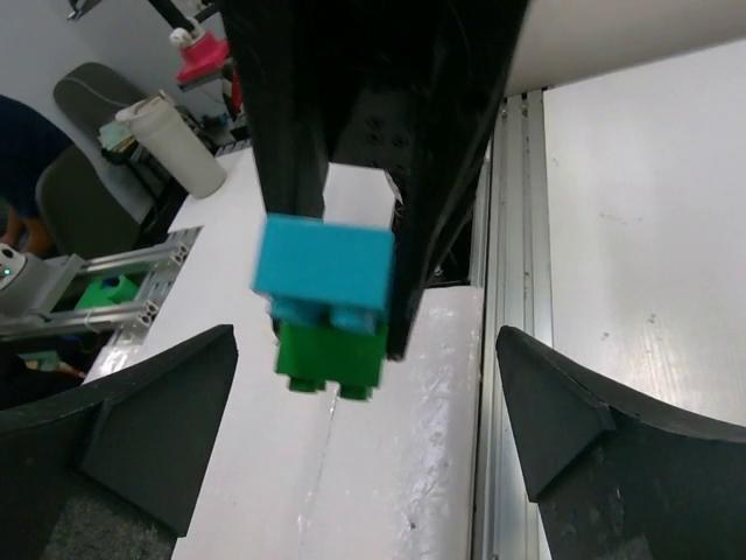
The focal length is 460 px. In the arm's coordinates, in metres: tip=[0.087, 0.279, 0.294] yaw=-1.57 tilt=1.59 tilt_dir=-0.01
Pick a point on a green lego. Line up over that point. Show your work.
Green lego: pixel (317, 355)
Where the gripper would land: (365, 335)
Offset right in the picture ≈ -0.010 m
Offset up in the picture ≈ -0.012 m
Picture right, in the arm's axes = (cos(yaw), sin(yaw)) = (cos(-1.57), sin(-1.57)) = (0.001, -1.000)
Picture up, in the arm's axes = (-sin(yaw), cos(yaw)) = (1.000, 0.001)
Move = offset right * picture right + offset up * picture up = -0.010 * (0.001, -1.000) + (-0.012) * (1.000, 0.001) = (-0.012, 0.010) m
Target = tip + move = (0.087, 0.279) + (-0.012, 0.010) = (0.075, 0.289) m
Distance to move = sqrt((-0.012)^2 + 0.010^2) = 0.016 m
Lined up to begin with (within 0.02 m)? 0.016 < 0.02, so yes
